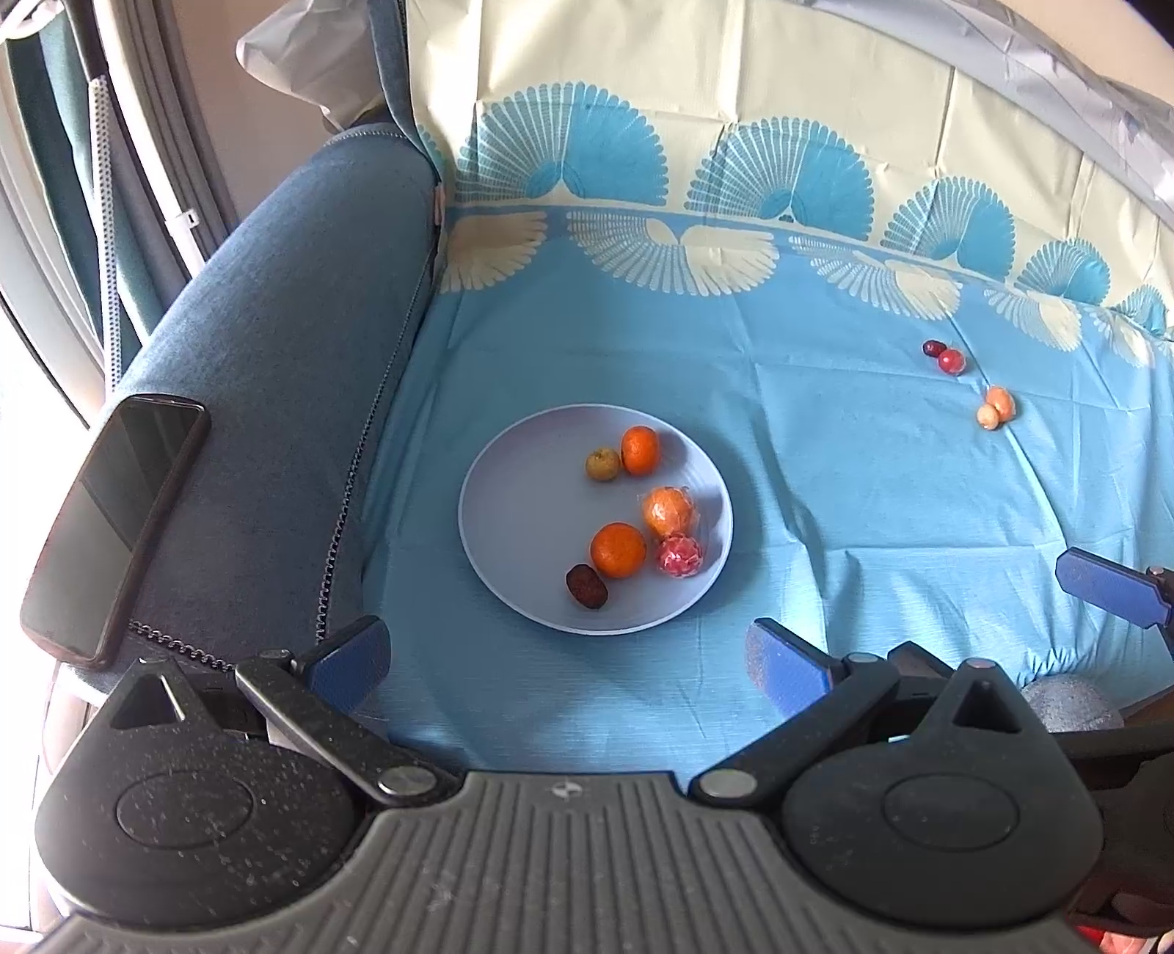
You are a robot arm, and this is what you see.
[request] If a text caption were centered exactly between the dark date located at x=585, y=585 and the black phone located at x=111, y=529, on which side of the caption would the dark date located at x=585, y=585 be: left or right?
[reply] right
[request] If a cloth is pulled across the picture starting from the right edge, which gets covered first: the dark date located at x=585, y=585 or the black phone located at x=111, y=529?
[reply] the dark date
